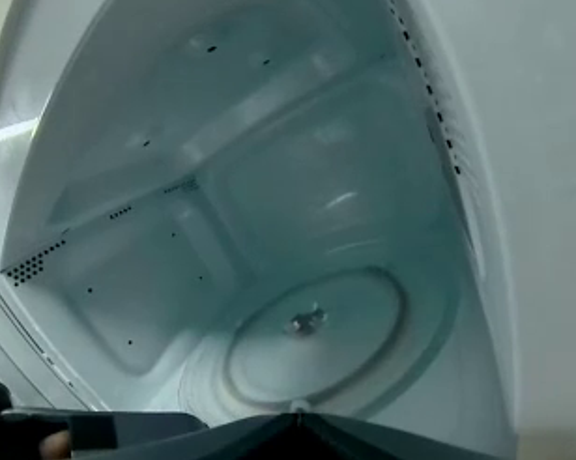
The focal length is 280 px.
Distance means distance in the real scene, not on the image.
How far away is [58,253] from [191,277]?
16.0 centimetres

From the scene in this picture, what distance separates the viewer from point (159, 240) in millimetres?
321

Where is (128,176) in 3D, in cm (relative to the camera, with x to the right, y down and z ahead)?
(-14.8, -5.2, 24.7)

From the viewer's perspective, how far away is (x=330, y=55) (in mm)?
208

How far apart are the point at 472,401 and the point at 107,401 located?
0.897 feet

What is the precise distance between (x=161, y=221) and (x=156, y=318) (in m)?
0.116

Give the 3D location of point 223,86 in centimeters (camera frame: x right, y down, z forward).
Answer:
(-4.9, -10.9, 20.7)

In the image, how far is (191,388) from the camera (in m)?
0.228

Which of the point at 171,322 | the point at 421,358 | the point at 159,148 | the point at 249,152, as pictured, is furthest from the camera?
the point at 249,152

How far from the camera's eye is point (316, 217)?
338 millimetres

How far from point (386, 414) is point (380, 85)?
27.1 cm

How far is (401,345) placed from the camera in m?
0.164

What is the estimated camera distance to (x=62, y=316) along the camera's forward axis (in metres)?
0.198

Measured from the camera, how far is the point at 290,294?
30.7 cm

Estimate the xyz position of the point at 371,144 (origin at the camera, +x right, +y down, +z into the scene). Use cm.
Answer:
(8.4, -8.9, 28.4)

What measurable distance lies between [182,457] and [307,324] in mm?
191

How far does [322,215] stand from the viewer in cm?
33.4

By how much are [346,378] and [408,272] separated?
0.114m

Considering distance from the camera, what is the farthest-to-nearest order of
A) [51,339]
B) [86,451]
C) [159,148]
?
1. [159,148]
2. [51,339]
3. [86,451]

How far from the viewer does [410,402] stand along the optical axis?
0.394 ft

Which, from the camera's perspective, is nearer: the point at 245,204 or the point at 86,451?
the point at 86,451

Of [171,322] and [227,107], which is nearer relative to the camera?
[227,107]
